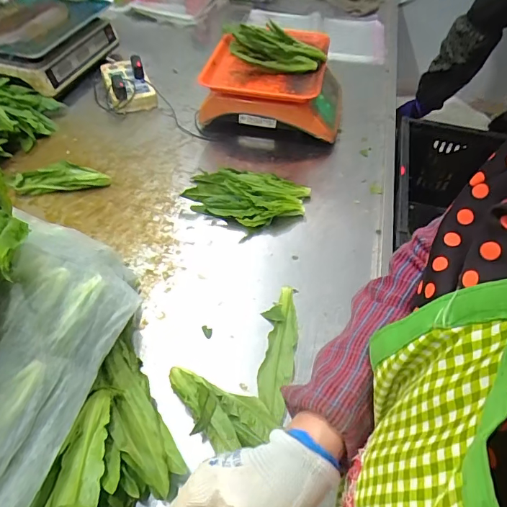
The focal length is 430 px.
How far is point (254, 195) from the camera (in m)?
0.739
